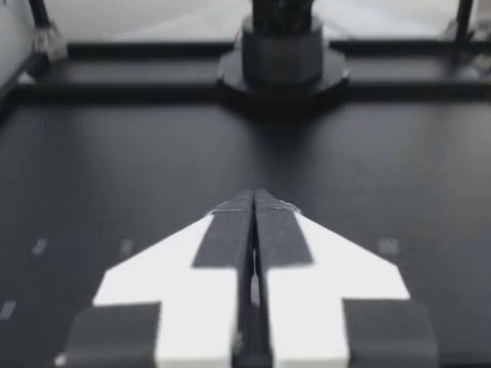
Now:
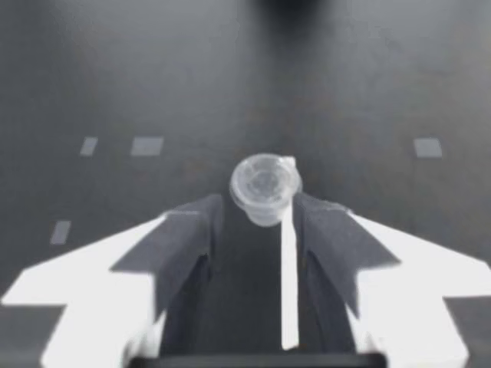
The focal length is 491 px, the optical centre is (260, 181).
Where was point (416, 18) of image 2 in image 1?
[380, 148]
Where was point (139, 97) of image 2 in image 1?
[166, 209]
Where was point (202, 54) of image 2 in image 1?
[215, 176]
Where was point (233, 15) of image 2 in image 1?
[239, 146]
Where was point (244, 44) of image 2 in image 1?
[247, 168]
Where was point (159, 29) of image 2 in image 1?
[182, 157]
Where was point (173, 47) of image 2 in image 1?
[193, 171]
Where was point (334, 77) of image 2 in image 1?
[317, 192]
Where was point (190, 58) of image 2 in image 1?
[206, 179]
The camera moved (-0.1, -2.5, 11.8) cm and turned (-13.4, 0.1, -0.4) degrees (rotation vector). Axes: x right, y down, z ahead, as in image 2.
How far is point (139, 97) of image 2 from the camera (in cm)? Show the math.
Same point in image 1: (166, 209)
Lens distortion: small
Corrected for the turn = (166, 209) rotated by (13.4, -0.1, 0.4) degrees = (164, 93)
Disparity in x = 164 - 139 = 25 px
Pixels from centre = 164 - 260 = -96 px
Depth = (focal length * move right - pixels from centre * move ahead) / disparity = (491 * (-0.1) - (-96) * 11.8) / 25 = (-49.1 - (-1132.8)) / 25 = 1083.7 / 25 = 43.3 cm
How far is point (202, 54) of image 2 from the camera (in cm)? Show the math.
Same point in image 1: (215, 176)
Lens distortion: small
Corrected for the turn = (215, 176) rotated by (13.4, -0.1, 0.4) degrees = (213, 58)
Disparity in x = 213 - 202 = 11 px
Pixels from centre = 213 - 260 = -47 px
Depth = (focal length * move right - pixels from centre * move ahead) / disparity = (491 * (-0.1) - (-47) * 11.8) / 11 = (-49.1 - (-554.6)) / 11 = 505.5 / 11 = 46.0 cm
